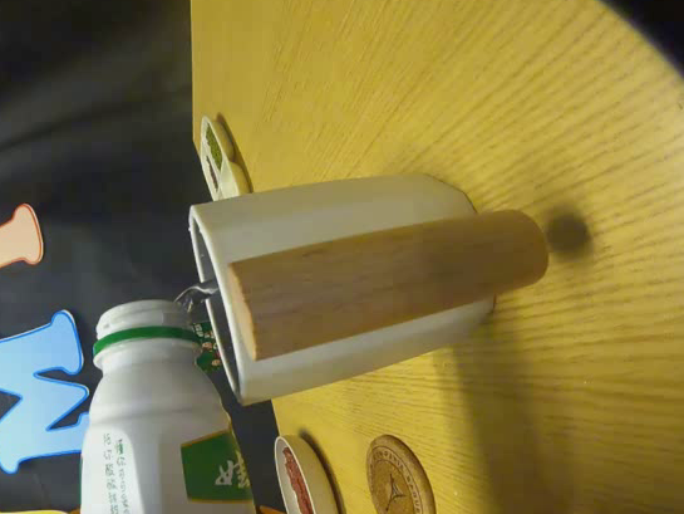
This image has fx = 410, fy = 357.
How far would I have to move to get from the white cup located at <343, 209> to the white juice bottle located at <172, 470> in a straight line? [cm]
9 cm.
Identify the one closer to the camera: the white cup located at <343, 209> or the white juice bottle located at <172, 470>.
The white juice bottle.
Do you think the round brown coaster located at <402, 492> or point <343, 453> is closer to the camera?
The round brown coaster located at <402, 492>.
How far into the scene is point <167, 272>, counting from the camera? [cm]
75 cm.
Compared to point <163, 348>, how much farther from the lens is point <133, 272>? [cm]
63 cm.
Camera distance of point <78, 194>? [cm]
77 cm.
